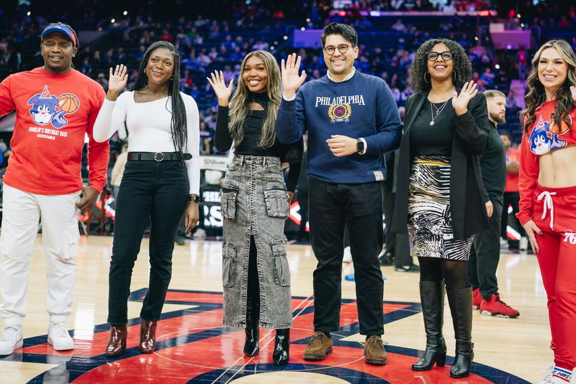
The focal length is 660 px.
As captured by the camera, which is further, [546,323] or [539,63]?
[546,323]

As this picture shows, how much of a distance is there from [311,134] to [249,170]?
16.8 inches

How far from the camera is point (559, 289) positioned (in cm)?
308

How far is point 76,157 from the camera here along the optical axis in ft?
13.1

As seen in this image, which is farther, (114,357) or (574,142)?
(114,357)

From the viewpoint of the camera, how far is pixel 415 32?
22.7 metres

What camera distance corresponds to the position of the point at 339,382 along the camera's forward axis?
3.37 metres

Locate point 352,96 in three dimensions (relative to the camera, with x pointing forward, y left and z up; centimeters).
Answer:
(378, -37, 55)

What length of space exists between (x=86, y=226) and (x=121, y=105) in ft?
23.9

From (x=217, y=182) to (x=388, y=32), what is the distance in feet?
45.1

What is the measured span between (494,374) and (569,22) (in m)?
21.9

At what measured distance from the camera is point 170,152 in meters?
3.89

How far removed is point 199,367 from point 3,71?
2017cm

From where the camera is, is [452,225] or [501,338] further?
[501,338]

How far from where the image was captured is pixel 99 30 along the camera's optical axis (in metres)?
24.5

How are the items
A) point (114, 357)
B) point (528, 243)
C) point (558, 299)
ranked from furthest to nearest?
point (528, 243) > point (114, 357) > point (558, 299)

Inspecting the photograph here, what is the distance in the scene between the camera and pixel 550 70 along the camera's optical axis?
3.19m

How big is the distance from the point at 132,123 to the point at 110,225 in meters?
7.60

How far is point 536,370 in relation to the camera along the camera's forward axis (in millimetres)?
3700

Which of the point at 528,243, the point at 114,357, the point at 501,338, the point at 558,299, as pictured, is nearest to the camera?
the point at 558,299

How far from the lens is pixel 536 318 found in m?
5.17

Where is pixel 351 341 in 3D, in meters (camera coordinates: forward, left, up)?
(4.32, -0.41, -0.96)

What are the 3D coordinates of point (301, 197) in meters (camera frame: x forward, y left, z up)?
(9.18, -0.18, -0.07)
